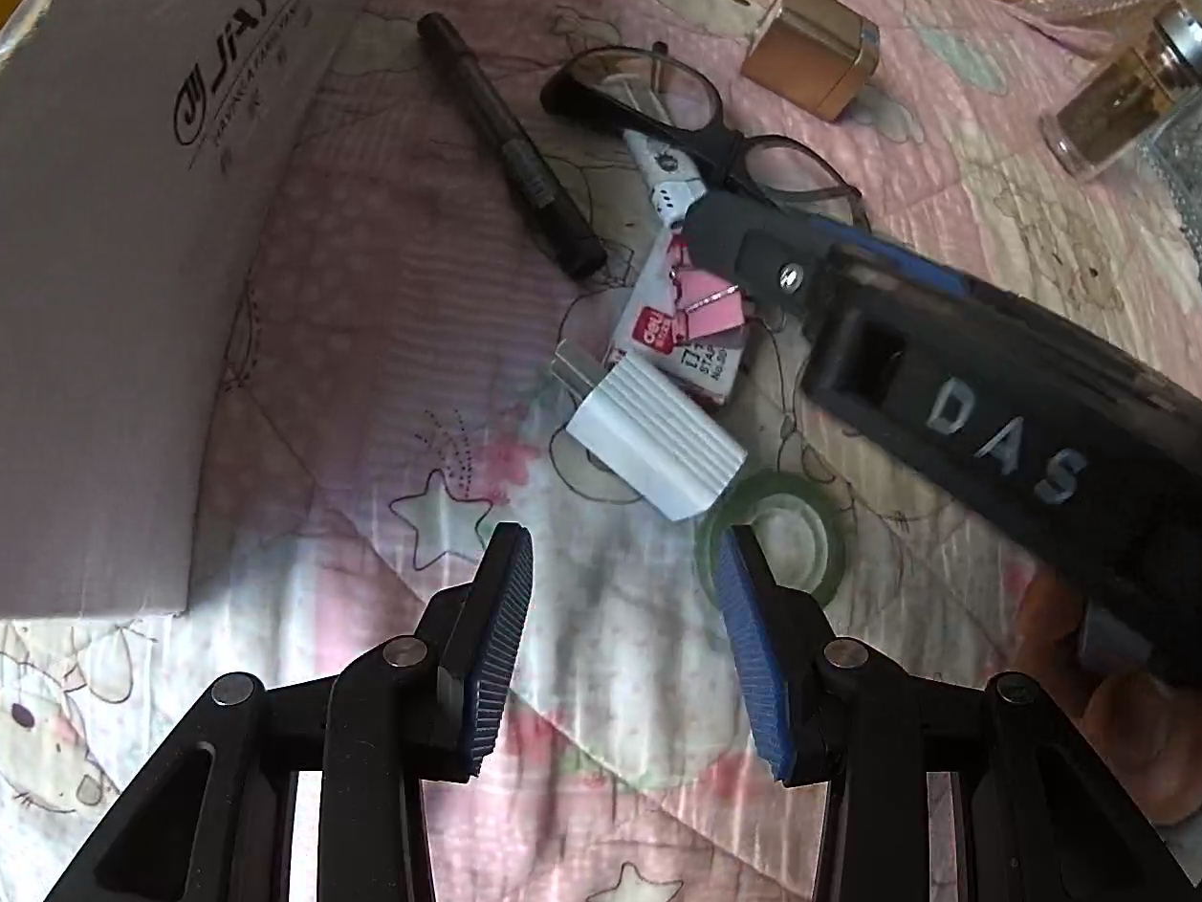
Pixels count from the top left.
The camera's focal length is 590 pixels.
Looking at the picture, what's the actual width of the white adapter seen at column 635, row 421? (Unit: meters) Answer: 0.029
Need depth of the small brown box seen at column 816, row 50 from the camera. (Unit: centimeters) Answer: 22.1
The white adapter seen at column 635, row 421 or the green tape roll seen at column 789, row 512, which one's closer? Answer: white adapter
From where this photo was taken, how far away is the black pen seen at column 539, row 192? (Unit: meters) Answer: 0.181
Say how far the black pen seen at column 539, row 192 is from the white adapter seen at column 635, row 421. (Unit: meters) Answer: 0.084
